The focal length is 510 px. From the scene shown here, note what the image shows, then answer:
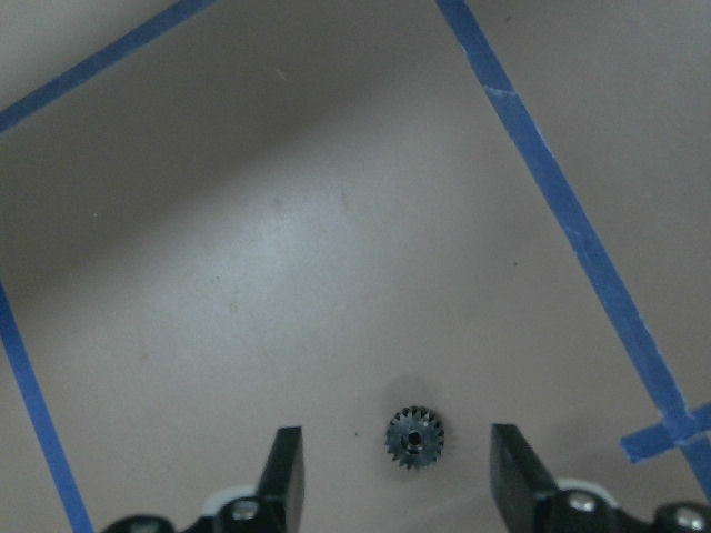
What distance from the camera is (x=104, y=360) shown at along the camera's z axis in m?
0.225

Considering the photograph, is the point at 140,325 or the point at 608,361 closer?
the point at 608,361

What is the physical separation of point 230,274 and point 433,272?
0.085 meters

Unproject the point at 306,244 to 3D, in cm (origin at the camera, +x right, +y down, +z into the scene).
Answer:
(-2.3, -0.7, 20.9)

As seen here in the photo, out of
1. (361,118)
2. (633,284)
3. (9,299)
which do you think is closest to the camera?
(633,284)

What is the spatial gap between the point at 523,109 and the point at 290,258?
108 millimetres

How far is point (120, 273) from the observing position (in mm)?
226

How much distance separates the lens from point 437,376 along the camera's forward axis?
19.6cm

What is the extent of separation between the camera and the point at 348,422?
7.94 inches

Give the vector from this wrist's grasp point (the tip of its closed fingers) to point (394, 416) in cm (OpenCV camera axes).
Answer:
(0.2, -0.1, 3.7)

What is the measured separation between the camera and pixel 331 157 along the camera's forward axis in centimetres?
20.9

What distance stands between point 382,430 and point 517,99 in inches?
5.40

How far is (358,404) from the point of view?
0.201 meters

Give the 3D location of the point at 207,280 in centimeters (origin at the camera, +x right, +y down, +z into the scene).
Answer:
(-6.6, 0.7, 21.7)

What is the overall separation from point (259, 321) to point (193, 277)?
35mm

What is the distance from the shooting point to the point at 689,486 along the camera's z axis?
17.6 cm

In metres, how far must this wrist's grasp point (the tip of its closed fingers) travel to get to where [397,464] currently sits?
0.041

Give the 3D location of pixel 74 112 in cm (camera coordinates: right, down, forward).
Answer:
(-13.2, -6.9, 23.5)

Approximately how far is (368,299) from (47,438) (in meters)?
0.160

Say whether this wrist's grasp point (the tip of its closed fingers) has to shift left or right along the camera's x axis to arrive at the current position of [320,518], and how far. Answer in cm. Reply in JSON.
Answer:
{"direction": "left", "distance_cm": 2.7}

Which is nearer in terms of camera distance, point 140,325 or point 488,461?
point 488,461

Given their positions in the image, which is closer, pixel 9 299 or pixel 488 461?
pixel 488 461

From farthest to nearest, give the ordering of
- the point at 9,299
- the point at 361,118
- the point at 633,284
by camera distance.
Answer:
the point at 9,299 > the point at 361,118 > the point at 633,284

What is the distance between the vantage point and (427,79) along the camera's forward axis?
8.00 inches

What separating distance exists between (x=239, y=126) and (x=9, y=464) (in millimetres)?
187

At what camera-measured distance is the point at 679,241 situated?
18.1cm

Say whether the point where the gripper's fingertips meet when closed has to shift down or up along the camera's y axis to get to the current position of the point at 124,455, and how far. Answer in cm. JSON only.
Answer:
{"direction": "down", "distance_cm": 2.3}
